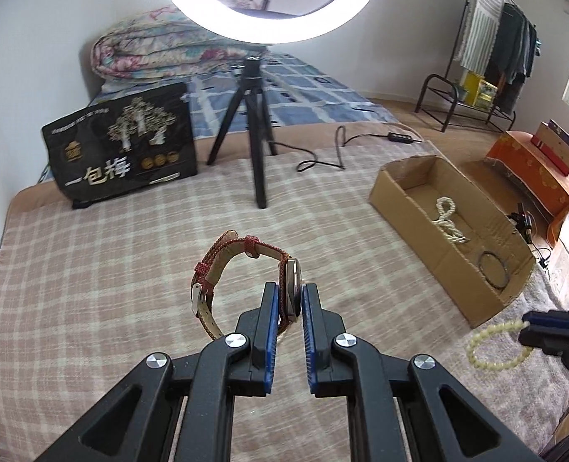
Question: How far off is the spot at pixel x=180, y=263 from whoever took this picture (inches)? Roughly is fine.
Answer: Its depth is about 11 inches.

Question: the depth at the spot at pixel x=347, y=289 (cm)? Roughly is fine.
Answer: The camera is 28 centimetres from the spot at pixel x=347, y=289.

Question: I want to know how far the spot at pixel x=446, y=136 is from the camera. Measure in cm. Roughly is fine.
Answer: 149 centimetres from the camera.

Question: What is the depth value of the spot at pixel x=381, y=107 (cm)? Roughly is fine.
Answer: I'd say 73 centimetres.

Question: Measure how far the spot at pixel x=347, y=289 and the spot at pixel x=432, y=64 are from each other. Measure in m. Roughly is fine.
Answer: Somewhere around 2.37 metres.

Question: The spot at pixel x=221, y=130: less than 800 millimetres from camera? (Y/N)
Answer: Y.

